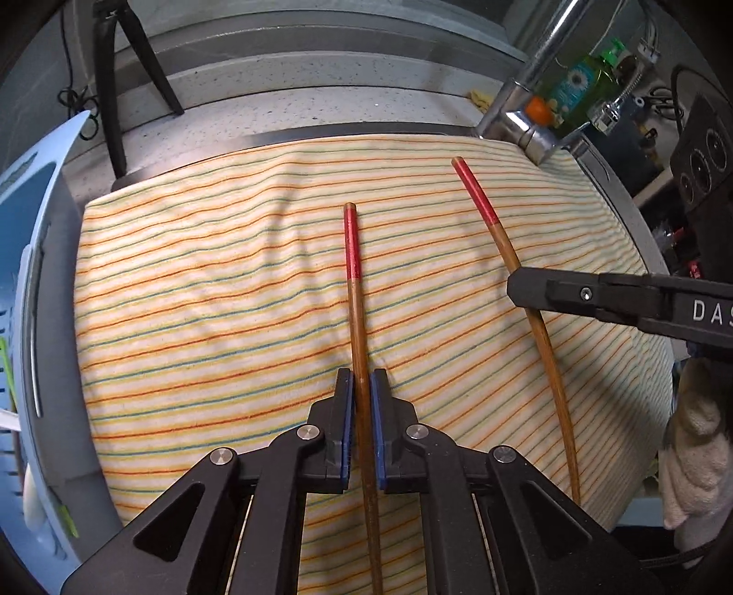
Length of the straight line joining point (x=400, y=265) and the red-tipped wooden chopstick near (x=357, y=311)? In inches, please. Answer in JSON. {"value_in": 1.5}
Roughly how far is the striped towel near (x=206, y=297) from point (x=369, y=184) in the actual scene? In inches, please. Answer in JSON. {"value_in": 4.6}
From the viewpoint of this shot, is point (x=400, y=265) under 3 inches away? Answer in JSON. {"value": false}
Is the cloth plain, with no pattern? No, it's striped.
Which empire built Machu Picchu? The Inca Empire
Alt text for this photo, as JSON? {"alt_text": "Black robot grippers holding red-tipped wooden chopsticks over a striped cloth beside a faucet"}
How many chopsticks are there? There are two chopsticks.
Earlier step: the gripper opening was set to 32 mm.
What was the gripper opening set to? 32 mm
